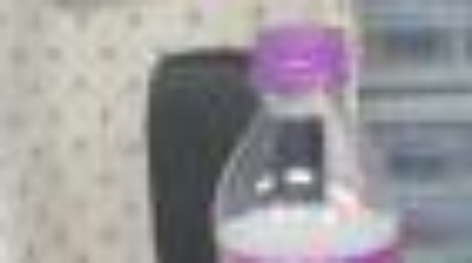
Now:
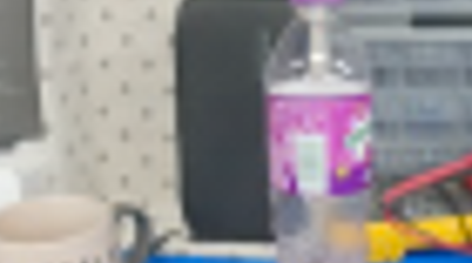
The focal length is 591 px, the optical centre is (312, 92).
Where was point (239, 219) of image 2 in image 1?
out of view
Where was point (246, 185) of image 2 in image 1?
out of view
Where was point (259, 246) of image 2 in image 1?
out of view
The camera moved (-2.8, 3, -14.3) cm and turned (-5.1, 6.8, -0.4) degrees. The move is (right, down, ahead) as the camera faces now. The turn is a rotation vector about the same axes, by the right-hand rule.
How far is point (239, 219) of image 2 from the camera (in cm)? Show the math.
Match in image 1: out of view, so can't triangulate
Depth by eye ≈ 49.9 cm
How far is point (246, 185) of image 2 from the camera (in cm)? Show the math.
Match in image 1: out of view, so can't triangulate
Depth by eye ≈ 49.1 cm
